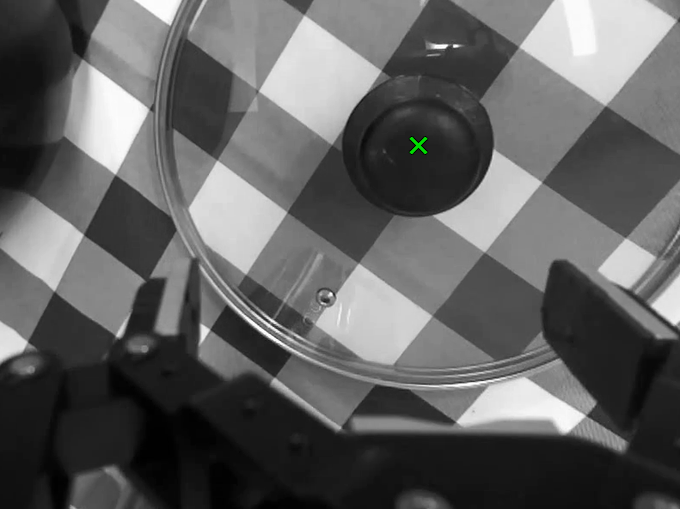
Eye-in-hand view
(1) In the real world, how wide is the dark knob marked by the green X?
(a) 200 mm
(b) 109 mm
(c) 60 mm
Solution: (c) 60 mm
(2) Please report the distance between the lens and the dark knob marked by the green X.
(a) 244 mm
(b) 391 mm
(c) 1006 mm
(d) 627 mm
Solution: (a) 244 mm
